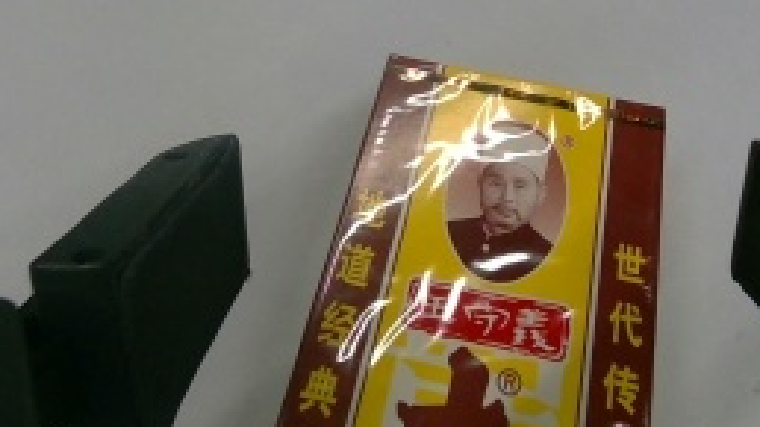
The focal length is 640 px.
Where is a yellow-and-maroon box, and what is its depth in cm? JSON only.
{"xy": [472, 378], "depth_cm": 10.4}
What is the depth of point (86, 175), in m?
0.144
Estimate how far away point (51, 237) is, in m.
0.137
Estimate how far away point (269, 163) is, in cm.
14.7
